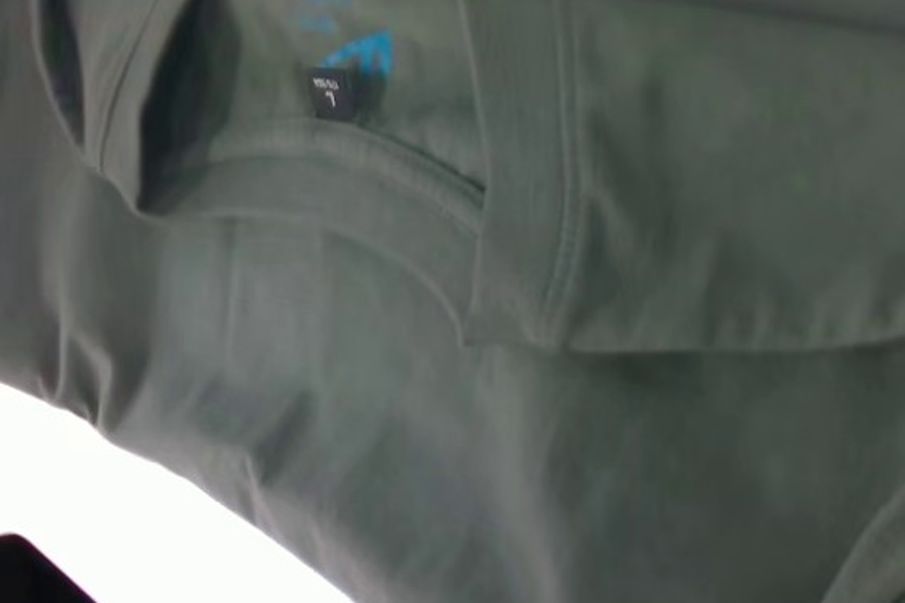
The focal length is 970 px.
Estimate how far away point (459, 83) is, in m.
0.268
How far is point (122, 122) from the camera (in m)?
0.346
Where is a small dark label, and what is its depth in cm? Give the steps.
Position in the image: (333, 101)
Opposite edges: (331, 69), (331, 119)
Span in pixels = 119 - 69 = 50 px
Physical span ≈ 1.4 cm
Distance from the camera = focal length × physical span / span in pixels = 970 × 1.4 / 50 = 27.2 cm
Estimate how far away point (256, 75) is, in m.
0.311
